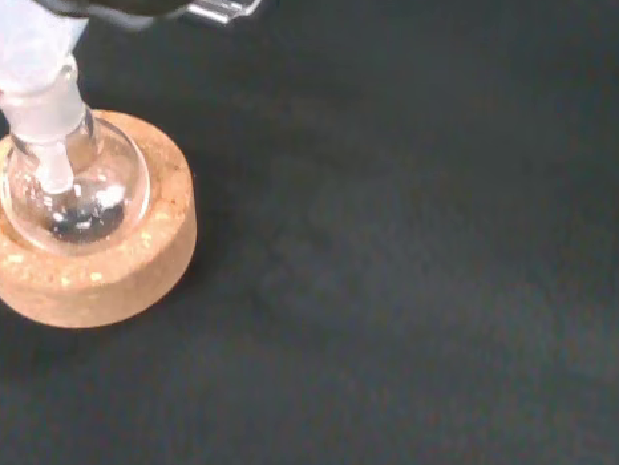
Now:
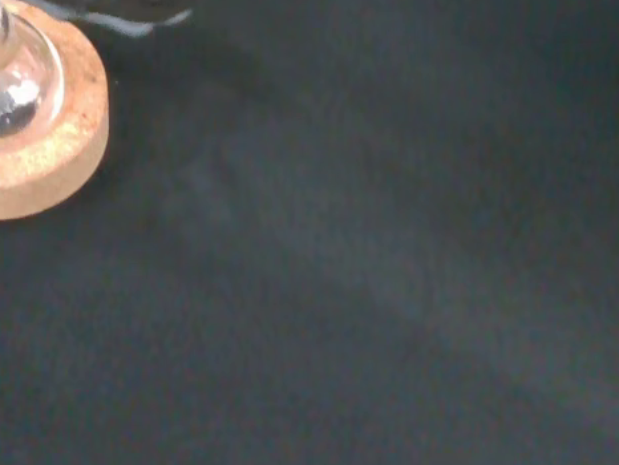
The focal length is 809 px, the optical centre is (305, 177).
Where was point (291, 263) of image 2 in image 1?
[406, 317]
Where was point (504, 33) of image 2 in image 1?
[563, 60]
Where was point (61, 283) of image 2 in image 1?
[178, 377]
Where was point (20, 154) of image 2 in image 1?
[120, 248]
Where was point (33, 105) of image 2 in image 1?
[121, 206]
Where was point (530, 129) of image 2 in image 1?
[616, 144]
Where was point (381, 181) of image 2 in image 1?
[478, 220]
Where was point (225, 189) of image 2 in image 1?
[322, 255]
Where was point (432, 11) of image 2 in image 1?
[486, 53]
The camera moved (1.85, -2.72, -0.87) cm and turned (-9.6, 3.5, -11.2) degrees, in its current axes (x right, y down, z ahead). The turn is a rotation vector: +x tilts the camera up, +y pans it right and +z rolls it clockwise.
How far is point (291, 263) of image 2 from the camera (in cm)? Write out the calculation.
Match in image 1: (406, 317)
Lens distortion: small
With the camera's turn undone = (406, 317) rotated by (9.6, -3.5, 11.2) degrees = (340, 192)
Parallax in y = 192 - 263 = -71 px
Pixels from centre = 192 - 177 = 15 px
Depth = (focal length * move down - pixels from centre * move ahead) / parallax = (809 * (-2.72) - 15 * (-0.87)) / (-71) = (-2200.48 - (-13.05)) / (-71) = -2187.43 / (-71) = 30.8 cm
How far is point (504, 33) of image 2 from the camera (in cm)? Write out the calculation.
Match in image 1: (563, 60)
Lens distortion: small
With the camera's turn undone = (563, 60) rotated by (9.6, -3.5, 11.2) degrees = (549, -29)
Parallax in y = -29 - 33 = -62 px
Pixels from centre = -29 - 177 = -206 px
Depth = (focal length * move down - pixels from centre * move ahead) / parallax = (809 * (-2.72) - (-206) * (-0.87)) / (-62) = (-2200.48 - 179.22) / (-62) = -2379.7 / (-62) = 38.4 cm
